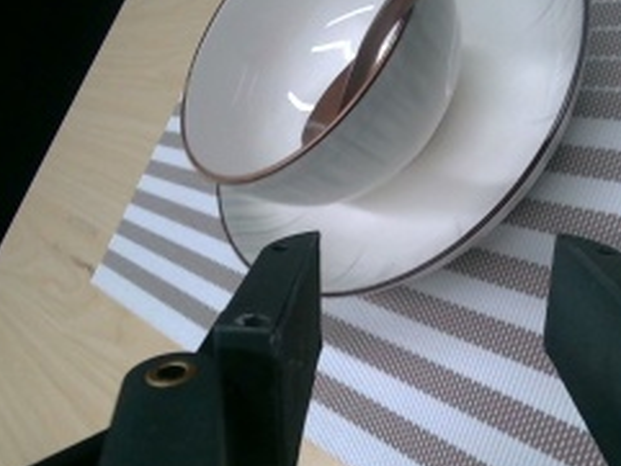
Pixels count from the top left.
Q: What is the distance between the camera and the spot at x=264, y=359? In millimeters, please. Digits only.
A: 72
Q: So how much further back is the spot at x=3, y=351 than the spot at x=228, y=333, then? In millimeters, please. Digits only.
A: 387
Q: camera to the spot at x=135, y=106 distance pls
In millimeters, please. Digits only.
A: 460
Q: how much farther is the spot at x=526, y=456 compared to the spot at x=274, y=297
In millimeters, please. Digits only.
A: 85
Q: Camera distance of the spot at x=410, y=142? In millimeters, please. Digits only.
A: 188
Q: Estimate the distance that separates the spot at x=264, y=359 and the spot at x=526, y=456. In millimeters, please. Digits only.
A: 130
